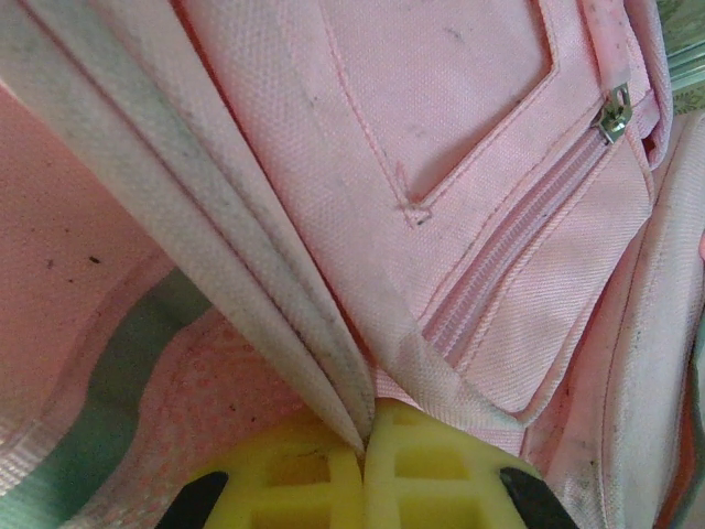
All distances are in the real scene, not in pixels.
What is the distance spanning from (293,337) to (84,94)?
46 mm

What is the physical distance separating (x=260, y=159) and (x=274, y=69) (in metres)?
0.016

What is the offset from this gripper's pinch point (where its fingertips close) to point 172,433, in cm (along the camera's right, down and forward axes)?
(-3.9, 0.0, -0.8)

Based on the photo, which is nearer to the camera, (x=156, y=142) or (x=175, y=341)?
(x=156, y=142)

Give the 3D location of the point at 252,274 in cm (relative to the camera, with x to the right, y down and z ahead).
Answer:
(-1.7, 0.2, 7.1)

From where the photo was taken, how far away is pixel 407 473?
0.218 feet

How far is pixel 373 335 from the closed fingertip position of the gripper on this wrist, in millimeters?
19

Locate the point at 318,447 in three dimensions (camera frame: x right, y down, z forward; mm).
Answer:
(-6, 30, 71)

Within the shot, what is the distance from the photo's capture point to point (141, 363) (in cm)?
8.4

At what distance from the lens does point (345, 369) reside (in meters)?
0.080

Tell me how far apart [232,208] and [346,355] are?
0.035m

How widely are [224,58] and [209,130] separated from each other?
1.3 cm

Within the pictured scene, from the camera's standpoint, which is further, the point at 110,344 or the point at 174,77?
the point at 110,344

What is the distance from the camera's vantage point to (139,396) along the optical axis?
8.4cm

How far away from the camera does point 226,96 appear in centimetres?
7.0

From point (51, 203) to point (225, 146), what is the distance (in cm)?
3.3

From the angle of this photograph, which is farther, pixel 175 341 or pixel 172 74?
pixel 175 341

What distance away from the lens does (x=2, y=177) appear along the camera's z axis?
6.8cm

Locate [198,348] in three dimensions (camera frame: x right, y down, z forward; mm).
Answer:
(-32, 17, 87)

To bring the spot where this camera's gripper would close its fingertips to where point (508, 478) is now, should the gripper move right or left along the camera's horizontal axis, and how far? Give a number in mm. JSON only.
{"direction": "right", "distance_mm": 20}

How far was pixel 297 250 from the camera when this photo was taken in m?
0.077

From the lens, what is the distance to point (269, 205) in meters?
0.073

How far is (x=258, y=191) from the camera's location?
0.071 metres
